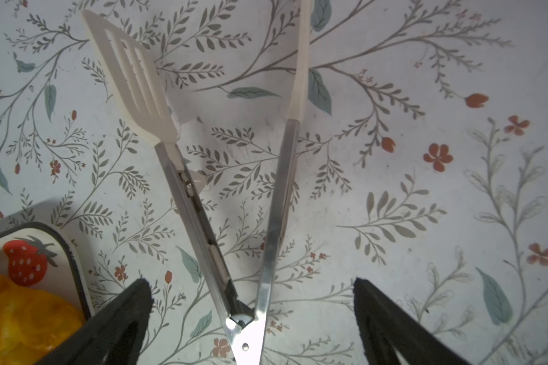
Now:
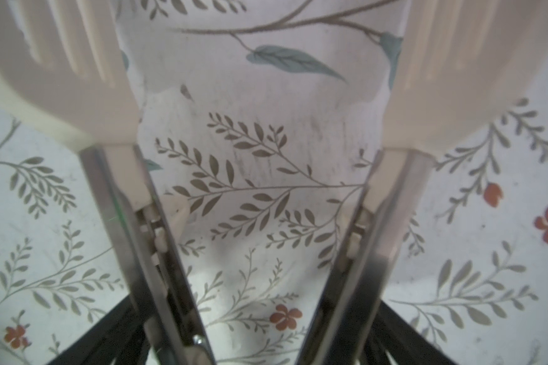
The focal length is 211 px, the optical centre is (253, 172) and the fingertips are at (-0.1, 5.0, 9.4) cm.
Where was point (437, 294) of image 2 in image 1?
[369, 218]
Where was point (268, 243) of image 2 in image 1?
[253, 197]
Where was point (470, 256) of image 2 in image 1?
[384, 188]
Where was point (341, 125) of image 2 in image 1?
[282, 120]
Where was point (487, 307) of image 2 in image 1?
[408, 223]
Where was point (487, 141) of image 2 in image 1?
[374, 112]
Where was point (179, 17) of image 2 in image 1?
[193, 84]
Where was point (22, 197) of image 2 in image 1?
[124, 189]
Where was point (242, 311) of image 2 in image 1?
[243, 243]
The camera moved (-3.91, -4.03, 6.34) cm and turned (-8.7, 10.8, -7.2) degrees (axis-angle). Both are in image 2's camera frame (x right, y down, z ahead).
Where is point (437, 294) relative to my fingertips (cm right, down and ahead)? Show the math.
In image 1: (369, 218)
Lens distortion: small
Corrected for the turn = (369, 218) rotated by (8.7, -10.8, 7.2) degrees = (316, 193)
Disparity in x = 316 − 437 = -121 px
Pixels from centre = 316 − 253 = 63 px
Depth = (focal length × move right − pixels from centre × move ahead) / disparity = (211 × (-3.91) − 63 × 6.34) / (-121) = (-825.01 − 399.42) / (-121) = -1224.43 / (-121) = 10.1 cm
Right of the camera ≈ 8.9 cm
Down from the camera ≈ 5.5 cm
Offset = (right, down, depth) − fingertips = (8.9, 5.5, 10.1) − (-0.1, 5.0, 9.4) = (9.0, 0.5, 0.7) cm
Between the fingers? no
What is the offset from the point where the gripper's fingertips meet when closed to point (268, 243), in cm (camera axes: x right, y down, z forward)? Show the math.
In image 1: (253, 197)
Lens distortion: small
Corrected for the turn = (253, 197) rotated by (8.7, -10.8, 7.2) degrees = (212, 162)
Disparity in y = 162 − 243 = -81 px
Pixels from centre = 162 − 172 = -10 px
Depth = (focal length × move down − pixels from centre × move ahead) / disparity = (211 × (-4.03) − (-10) × 6.34) / (-81) = (-850.33 − (-63.4)) / (-81) = -786.93 / (-81) = 9.7 cm
Right of the camera ≈ 0.7 cm
Down from the camera ≈ 3.1 cm
Offset = (right, down, depth) − fingertips = (0.7, 3.1, 9.7) − (-0.1, 5.0, 9.4) = (0.8, -1.9, 0.3) cm
Between the fingers? maybe
